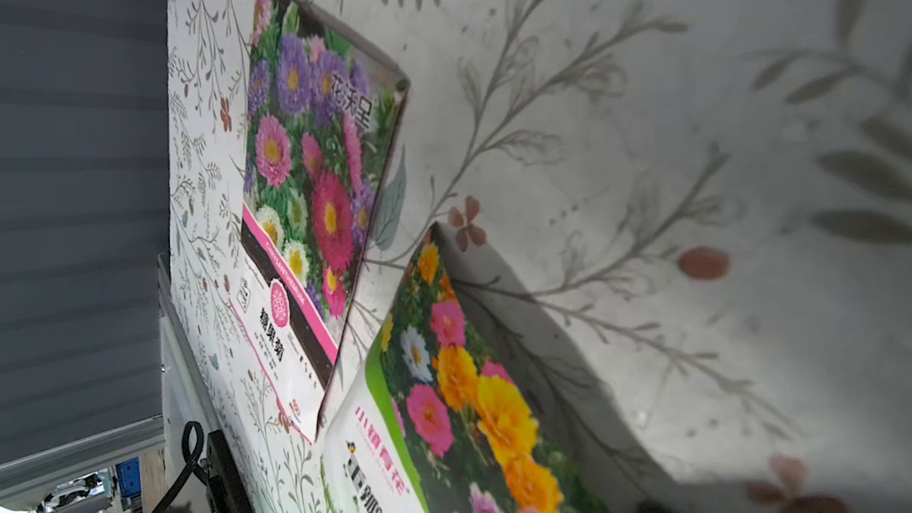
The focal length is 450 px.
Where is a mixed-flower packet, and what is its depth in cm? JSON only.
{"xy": [326, 89], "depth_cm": 16.3}
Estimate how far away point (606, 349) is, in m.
0.094
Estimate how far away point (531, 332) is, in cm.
10.9
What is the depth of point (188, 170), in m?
0.332
